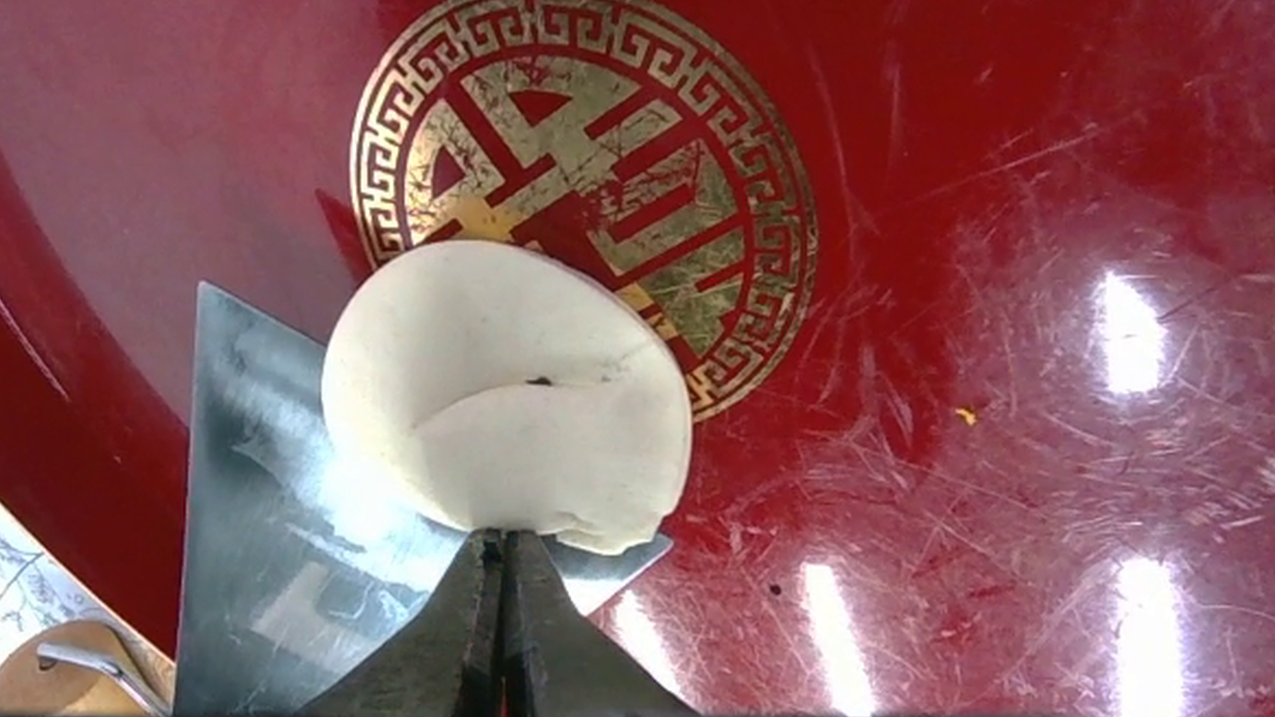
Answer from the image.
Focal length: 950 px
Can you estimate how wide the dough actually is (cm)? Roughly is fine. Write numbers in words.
five centimetres
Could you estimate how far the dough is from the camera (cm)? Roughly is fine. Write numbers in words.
fourteen centimetres
